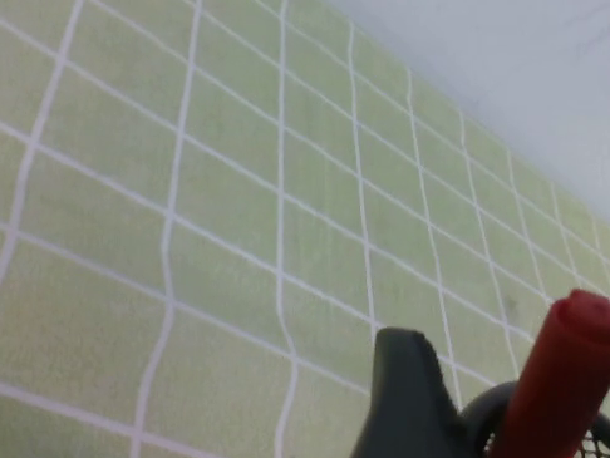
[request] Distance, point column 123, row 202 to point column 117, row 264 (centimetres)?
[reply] Straight line: 2.4 cm.
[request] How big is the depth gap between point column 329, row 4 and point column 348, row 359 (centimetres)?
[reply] 14.9 cm farther.
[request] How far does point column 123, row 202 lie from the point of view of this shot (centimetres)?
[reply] Point column 123, row 202 sits about 23.6 cm away.
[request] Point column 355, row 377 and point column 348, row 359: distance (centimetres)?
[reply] That's roughly 0.7 cm.
